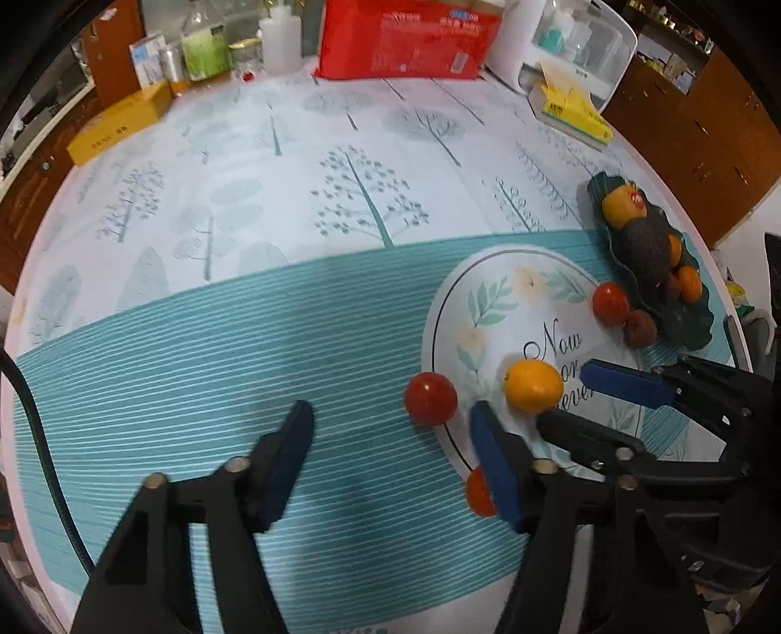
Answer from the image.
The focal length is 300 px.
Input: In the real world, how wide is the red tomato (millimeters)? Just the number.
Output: 27
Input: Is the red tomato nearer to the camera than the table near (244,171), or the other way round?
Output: red tomato
